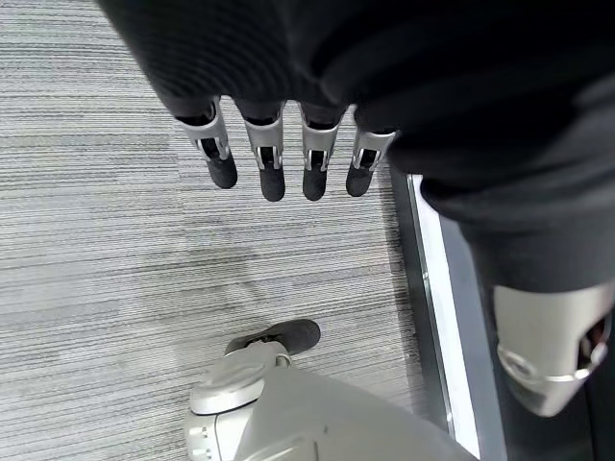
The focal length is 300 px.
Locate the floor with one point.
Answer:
(96,250)

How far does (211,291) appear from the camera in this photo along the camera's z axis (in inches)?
20.58

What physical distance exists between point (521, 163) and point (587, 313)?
0.147ft

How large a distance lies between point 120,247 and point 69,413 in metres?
0.264

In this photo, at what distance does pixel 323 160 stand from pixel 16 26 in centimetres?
68.2

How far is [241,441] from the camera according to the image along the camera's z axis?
0.147 metres

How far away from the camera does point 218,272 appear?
20.80 inches

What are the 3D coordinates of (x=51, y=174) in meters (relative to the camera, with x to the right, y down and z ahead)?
(-0.419, -0.118, 0.481)

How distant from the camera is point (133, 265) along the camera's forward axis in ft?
1.631

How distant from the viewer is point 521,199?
6.0 cm

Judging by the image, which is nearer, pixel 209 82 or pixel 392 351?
pixel 209 82

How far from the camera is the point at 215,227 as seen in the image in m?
0.534

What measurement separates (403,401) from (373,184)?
1.416 feet

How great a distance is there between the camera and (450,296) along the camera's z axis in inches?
18.85

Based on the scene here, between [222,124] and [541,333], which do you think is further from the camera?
[222,124]

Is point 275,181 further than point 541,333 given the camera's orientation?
Yes

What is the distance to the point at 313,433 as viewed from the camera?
0.130 metres

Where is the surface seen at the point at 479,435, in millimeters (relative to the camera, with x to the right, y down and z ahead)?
(252, 288, 461)
